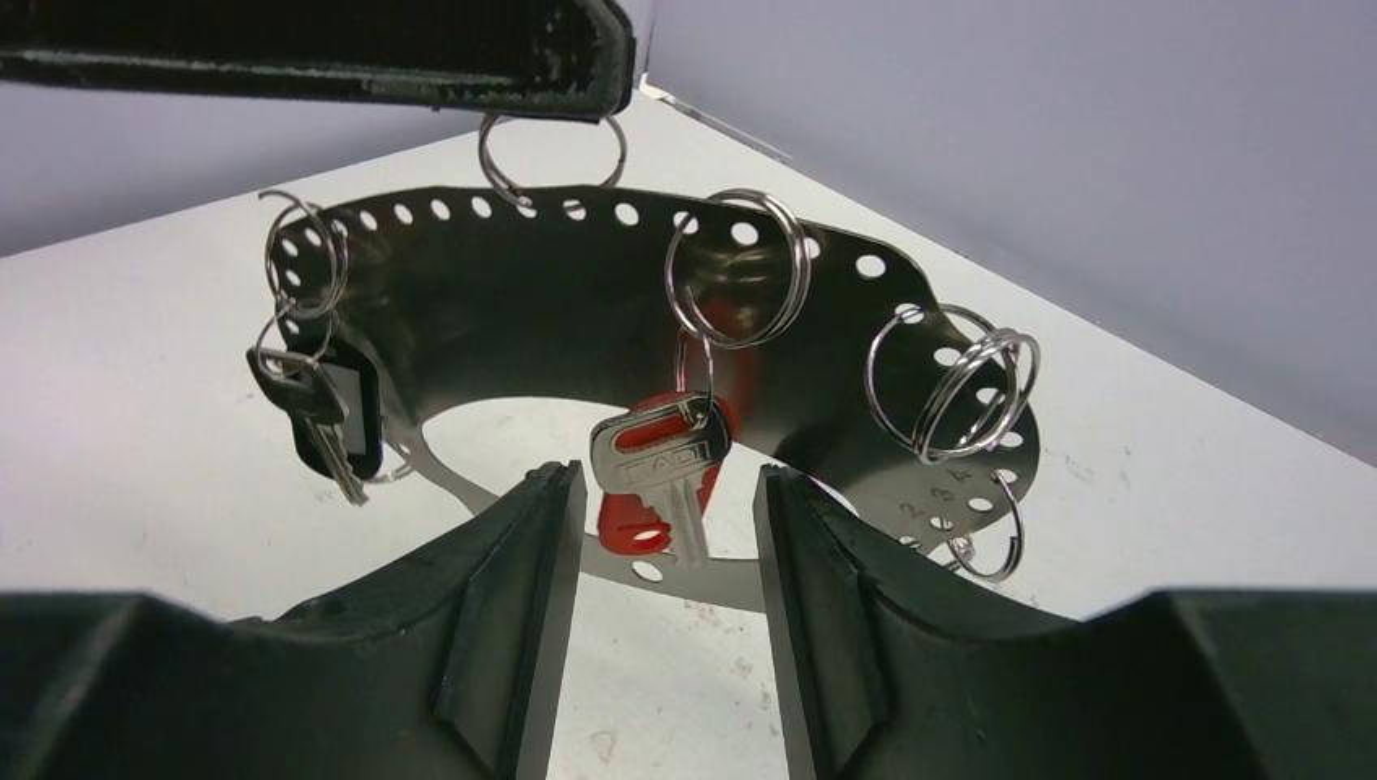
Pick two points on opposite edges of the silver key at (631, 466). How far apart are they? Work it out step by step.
True size ≈ 2.2 cm
Edges: (590, 459), (700, 480)
Apparent size = √((700 - 590)² + (480 - 459)²) = 112 px
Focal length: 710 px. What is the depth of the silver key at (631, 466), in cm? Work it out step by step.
Distance = focal length × true size / apparent size = 710 × 2.2 / 112 = 13.9 cm
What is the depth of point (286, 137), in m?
0.554
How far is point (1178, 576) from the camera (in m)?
0.421
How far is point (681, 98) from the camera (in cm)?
85.3
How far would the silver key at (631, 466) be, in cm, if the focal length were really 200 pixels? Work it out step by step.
Distance = focal length × true size / apparent size = 200 × 2.2 / 112 = 3.9 cm
